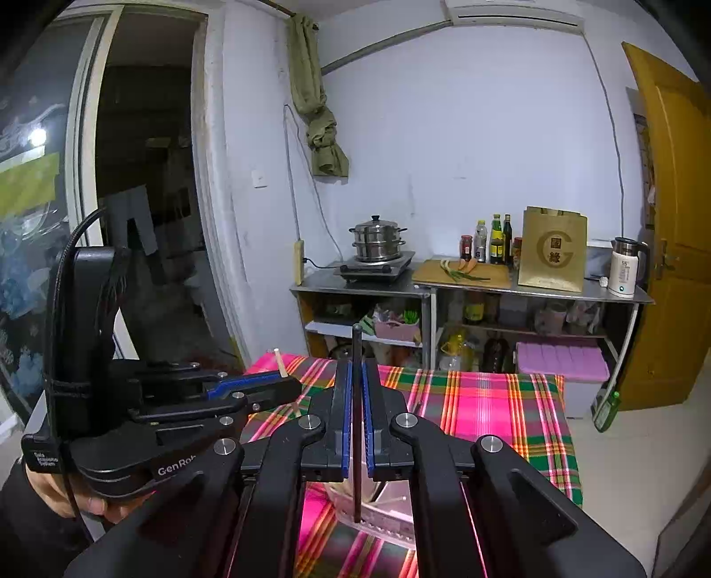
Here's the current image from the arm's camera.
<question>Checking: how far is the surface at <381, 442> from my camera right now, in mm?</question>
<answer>72 millimetres</answer>
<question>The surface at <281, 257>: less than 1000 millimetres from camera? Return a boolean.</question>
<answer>false</answer>
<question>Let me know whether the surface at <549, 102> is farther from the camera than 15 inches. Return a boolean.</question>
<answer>true</answer>
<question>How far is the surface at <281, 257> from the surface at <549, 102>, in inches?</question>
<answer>66.1 inches</answer>
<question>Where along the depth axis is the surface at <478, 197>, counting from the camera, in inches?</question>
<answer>50.2 inches</answer>
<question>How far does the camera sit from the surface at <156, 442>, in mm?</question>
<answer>79 millimetres</answer>
